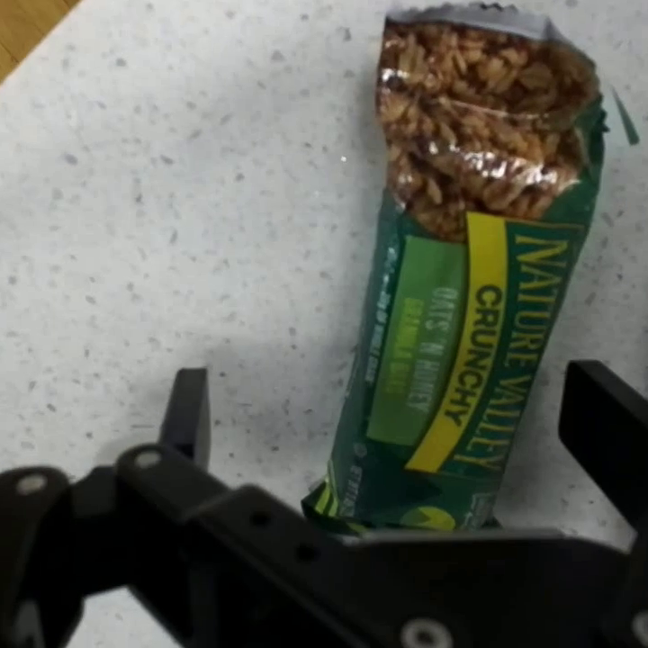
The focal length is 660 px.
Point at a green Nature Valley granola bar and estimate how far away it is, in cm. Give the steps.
Pixel: (490, 115)
Edge pixels: (374, 260), (564, 292)
Size in pixels = √((564 - 374)² + (292 - 260)²) = 193 px
Real size ≈ 4.1 cm
Distance from the camera = focal length · real size / size in pixels = 660 · 4.1 / 193 = 14.0 cm
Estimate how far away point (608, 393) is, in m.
0.138
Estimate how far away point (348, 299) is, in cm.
17.0
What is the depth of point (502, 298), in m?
0.140
